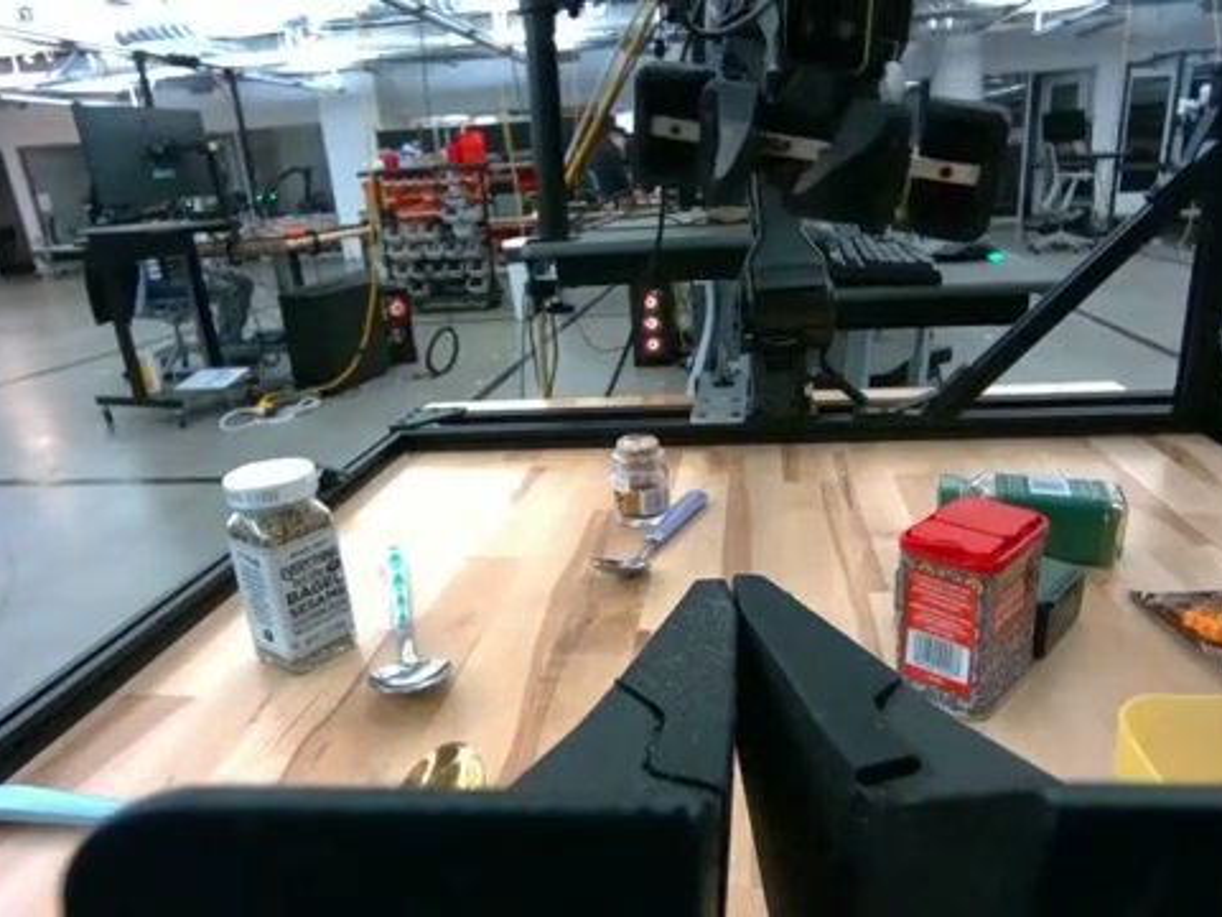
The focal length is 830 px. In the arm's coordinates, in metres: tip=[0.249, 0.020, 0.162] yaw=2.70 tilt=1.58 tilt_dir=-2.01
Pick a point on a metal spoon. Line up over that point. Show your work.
Metal spoon: pixel (625, 569)
Where the gripper would land: below the image
Error right in the image ≈ -0.042 m
Error up in the image ≈ 0.370 m
Image right, in the arm's axes = (cos(yaw), sin(yaw)) = (cos(2.70), sin(2.70)) = (-0.904, 0.427)
Image up, in the arm's axes = (-sin(yaw), cos(yaw)) = (-0.427, -0.904)
Move = error right · image right + error up · image up = -0.042 · (-0.904, 0.427) + 0.370 · (-0.427, -0.904) = (-0.120, -0.352) m
New position = tip + move = (0.249, 0.020) + (-0.120, -0.352) = (0.129, -0.332) m
Distance to move = √((-0.120)² + (-0.352)²) = 0.372 m
Already lined up (within 0.02 m)? 0.372 ≥ 0.02, so no
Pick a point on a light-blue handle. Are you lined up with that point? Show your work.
Light-blue handle: pixel (14, 803)
Where the gripper would land: below the image
Error right in the image ≈ -0.294 m
Error up in the image ≈ 0.179 m
Image right, in the arm's axes = (cos(yaw), sin(yaw)) = (cos(2.70), sin(2.70)) = (-0.904, 0.427)
Image up, in the arm's axes = (-sin(yaw), cos(yaw)) = (-0.427, -0.904)
Move = error right · image right + error up · image up = -0.294 · (-0.904, 0.427) + 0.179 · (-0.427, -0.904) = (0.189, -0.287) m
New position = tip + move = (0.249, 0.020) + (0.189, -0.287) = (0.438, -0.267) m
Distance to move = √(0.189² + (-0.287)²) = 0.344 m
Lined up (within 0.02 m)? 0.344 ≥ 0.02, so no
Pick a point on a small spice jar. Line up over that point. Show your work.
Small spice jar: pixel (278, 526)
Where the gripper would land: below the image
Error right in the image ≈ -0.212 m
Error up in the image ≈ 0.292 m
Image right, in the arm's axes = (cos(yaw), sin(yaw)) = (cos(2.70), sin(2.70)) = (-0.904, 0.427)
Image up, in the arm's axes = (-sin(yaw), cos(yaw)) = (-0.427, -0.904)
Move = error right · image right + error up · image up = -0.212 · (-0.904, 0.427) + 0.292 · (-0.427, -0.904) = (0.067, -0.354) m
New position = tip + move = (0.249, 0.020) + (0.067, -0.354) = (0.316, -0.334) m
Distance to move = √(0.067² + (-0.354)²) = 0.360 m
Already lined up (within 0.02 m)? 0.360 ≥ 0.02, so no
